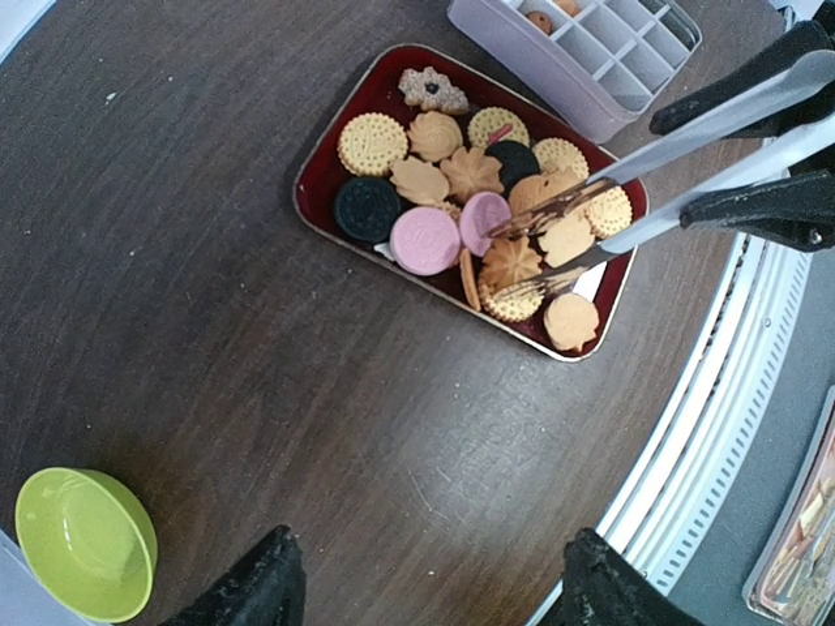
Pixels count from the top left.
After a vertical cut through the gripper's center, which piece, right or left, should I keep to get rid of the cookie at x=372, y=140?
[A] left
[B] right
B
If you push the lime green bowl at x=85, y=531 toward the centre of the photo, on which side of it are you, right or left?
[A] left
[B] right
A
